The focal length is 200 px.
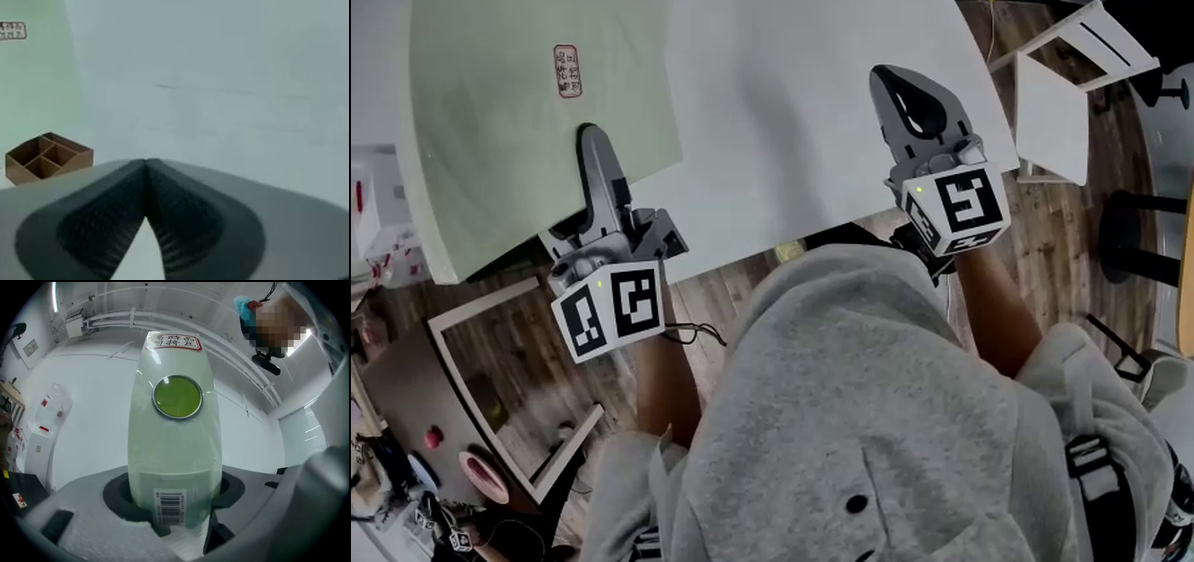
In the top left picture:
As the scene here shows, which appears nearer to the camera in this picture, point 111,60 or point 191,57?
point 191,57

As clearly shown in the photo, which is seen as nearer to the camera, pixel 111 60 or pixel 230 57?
pixel 230 57

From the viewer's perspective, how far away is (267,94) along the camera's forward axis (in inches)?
25.03

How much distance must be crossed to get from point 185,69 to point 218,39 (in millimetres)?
151

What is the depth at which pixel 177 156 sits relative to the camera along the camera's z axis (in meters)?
0.754

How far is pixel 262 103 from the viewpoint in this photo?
0.647 meters

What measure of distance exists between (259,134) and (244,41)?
30.7 centimetres

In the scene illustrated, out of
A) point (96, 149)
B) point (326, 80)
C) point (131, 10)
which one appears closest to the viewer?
point (326, 80)

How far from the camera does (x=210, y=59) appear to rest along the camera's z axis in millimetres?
648

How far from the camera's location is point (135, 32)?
0.685 meters

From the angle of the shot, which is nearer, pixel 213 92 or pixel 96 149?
pixel 213 92

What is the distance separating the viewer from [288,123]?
643 mm

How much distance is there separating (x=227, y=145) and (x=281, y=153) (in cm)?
17.7

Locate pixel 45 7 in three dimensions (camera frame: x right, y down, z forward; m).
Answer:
(-0.213, -0.203, 0.241)

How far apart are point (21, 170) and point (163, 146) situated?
0.460m

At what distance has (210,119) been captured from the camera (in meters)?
0.698

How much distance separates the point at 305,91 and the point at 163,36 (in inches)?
20.30

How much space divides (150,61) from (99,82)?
0.240 m

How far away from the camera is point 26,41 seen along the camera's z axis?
0.749 ft

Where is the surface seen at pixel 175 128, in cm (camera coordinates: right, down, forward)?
(0.3, -3.7, 73.5)

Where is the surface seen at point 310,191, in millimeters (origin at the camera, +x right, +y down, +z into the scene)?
(449, 198, 677)

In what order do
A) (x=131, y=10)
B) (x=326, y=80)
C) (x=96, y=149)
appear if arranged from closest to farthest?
1. (x=326, y=80)
2. (x=131, y=10)
3. (x=96, y=149)

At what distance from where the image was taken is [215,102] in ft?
2.232
